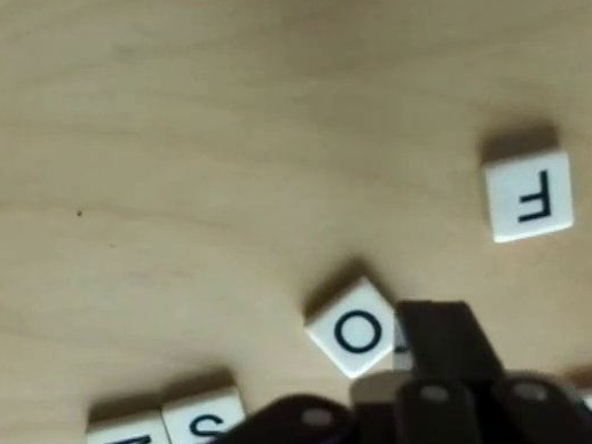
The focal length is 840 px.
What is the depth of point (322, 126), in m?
0.181
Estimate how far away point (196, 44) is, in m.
0.172
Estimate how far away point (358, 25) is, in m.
0.174
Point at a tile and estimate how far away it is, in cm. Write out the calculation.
Position in the image: (528, 182)
Opposite edges: (488, 204), (570, 189)
Apparent size = sqrt((570 - 488)^2 + (204 - 189)^2) = 83 px
Physical size: about 1.9 cm
Distance from the camera = focal length * physical size / apparent size = 840 * 1.9 / 83 = 19.2 cm
